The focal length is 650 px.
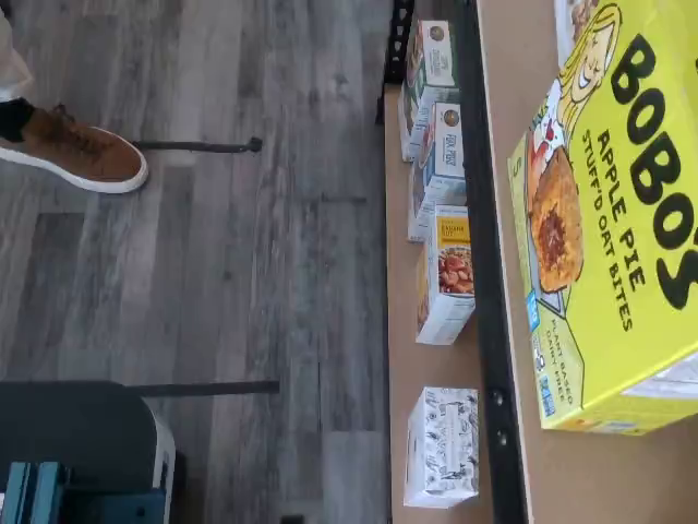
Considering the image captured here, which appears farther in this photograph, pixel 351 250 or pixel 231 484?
pixel 351 250

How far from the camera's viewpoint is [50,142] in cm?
113.2

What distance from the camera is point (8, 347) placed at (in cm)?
105.8

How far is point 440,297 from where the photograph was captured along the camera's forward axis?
2.843ft

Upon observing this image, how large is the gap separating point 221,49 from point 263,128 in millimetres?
204

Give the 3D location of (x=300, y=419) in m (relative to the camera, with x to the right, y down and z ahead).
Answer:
(-0.090, 0.226, 1.022)

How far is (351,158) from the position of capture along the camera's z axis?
3.980 feet

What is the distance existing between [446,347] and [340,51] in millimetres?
649

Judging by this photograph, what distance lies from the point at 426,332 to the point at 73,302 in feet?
1.904

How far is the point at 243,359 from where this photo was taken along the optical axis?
1.059 meters

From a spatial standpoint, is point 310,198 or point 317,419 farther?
point 310,198

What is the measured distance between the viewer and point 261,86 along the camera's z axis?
1274mm

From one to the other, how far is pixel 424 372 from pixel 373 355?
0.098 meters

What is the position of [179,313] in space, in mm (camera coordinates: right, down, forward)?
(-295, 65, 1085)

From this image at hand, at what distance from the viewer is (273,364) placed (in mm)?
1058

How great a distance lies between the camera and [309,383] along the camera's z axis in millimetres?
1046

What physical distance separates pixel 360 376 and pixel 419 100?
1.452ft

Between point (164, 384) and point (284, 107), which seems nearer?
point (164, 384)

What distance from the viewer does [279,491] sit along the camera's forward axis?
3.220 feet

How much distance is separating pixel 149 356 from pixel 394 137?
0.557m

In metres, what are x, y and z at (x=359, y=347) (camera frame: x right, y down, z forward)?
(0.002, 0.120, 1.070)
